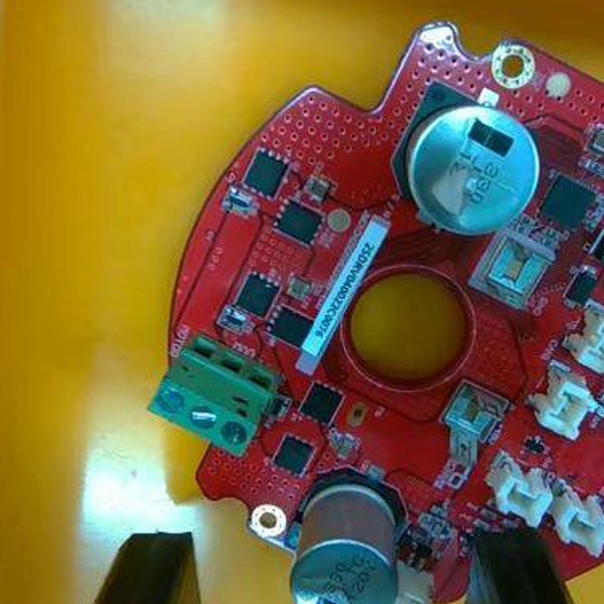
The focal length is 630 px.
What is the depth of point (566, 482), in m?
0.104
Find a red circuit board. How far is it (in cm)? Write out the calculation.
Location: (405, 437)
Edge pixels: (390, 486), (577, 71)
Size in pixels = sqrt((577 - 390)^2 + (486 - 71)^2) = 455 px
Actual size: about 7.2 cm
Depth = focal length * actual size / size in pixels = 630 * 7.2 / 455 = 10.0 cm
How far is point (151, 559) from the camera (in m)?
0.095
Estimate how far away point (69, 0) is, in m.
0.089
